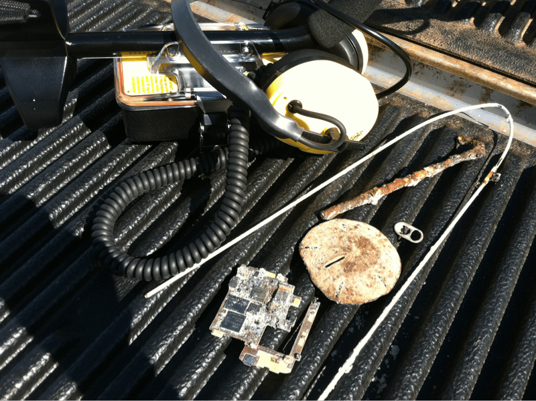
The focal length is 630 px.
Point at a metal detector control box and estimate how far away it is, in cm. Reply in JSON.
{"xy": [177, 90], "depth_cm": 62.9}
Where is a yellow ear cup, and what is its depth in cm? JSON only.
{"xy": [326, 98], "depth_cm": 59.3}
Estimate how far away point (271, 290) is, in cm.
56.2
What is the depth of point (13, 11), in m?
0.592
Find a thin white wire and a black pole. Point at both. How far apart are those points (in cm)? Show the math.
Thin white wire: pixel (330, 181), depth ≈ 64.0 cm
Black pole: pixel (164, 37), depth ≈ 64.0 cm
Offset in the image plane ≈ 22.5 cm
Depth offset = 64.0 − 64.0 = 0.0 cm
Straight-line distance = √(offset in the image plane² + depth offset²) = √(22.5² + 0.0²) = 22.5 cm
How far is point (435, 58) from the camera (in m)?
0.745
